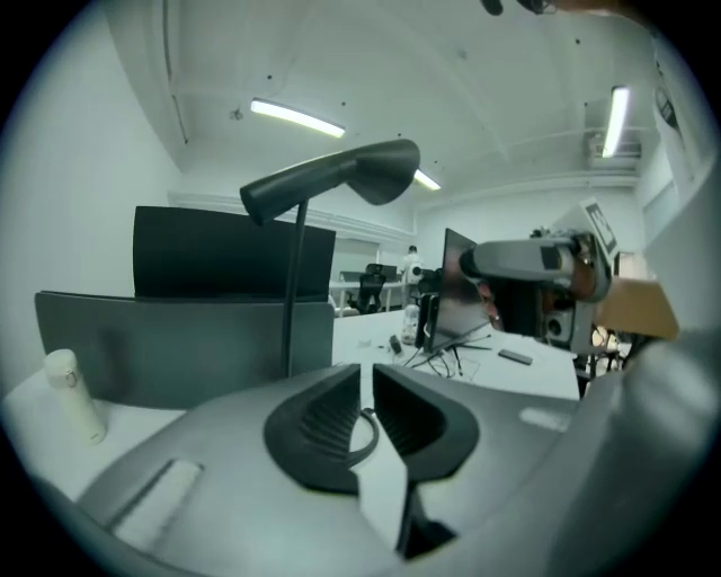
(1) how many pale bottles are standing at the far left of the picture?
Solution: there's just one.
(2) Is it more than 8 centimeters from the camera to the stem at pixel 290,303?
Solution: yes
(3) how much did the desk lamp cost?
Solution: can't tell from the photo
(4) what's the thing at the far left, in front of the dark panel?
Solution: it's a cream-coloured bottle with a lid.
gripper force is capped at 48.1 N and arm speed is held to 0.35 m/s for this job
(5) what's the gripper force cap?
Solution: 48.1 N
